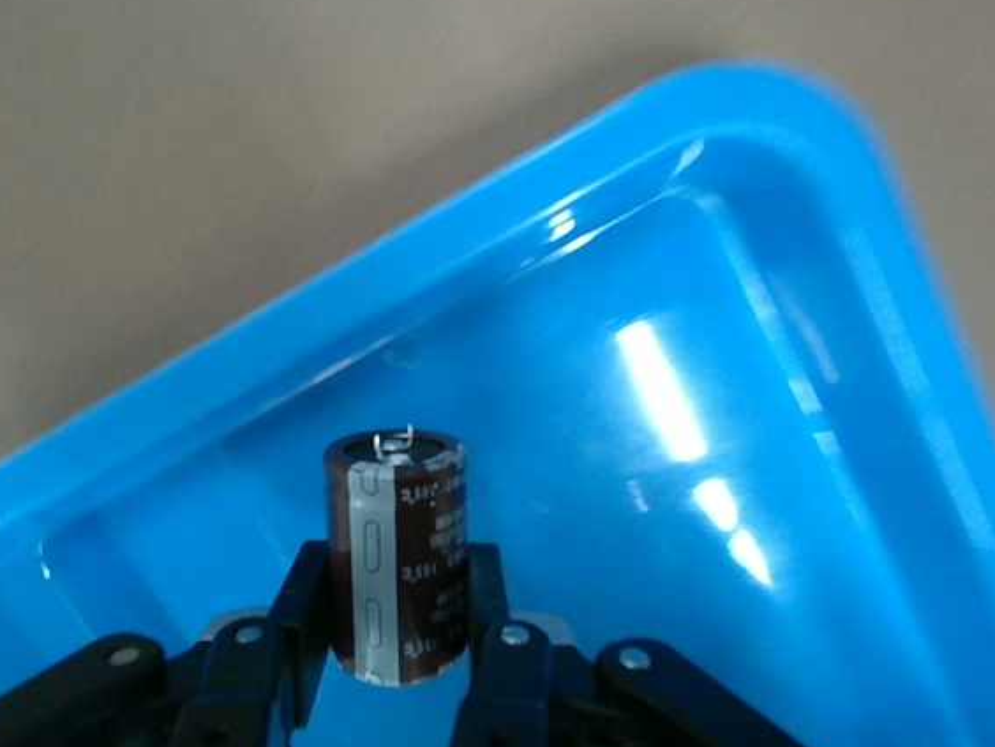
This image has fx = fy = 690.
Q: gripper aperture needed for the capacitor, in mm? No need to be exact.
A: Approx. 28 millimetres.
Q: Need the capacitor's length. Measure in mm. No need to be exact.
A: Approx. 51 millimetres.
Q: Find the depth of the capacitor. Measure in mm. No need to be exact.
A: Approx. 131 millimetres.
